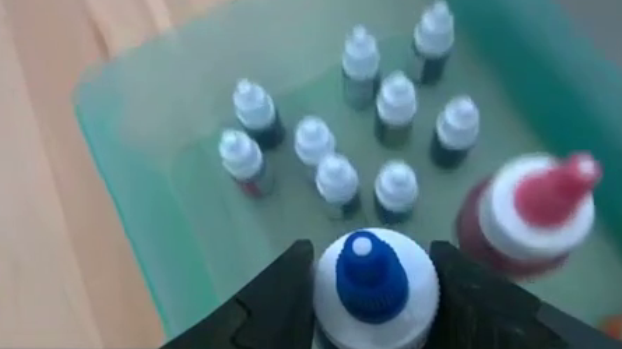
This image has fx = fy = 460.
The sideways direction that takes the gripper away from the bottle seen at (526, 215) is left.
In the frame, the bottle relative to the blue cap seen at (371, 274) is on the right.
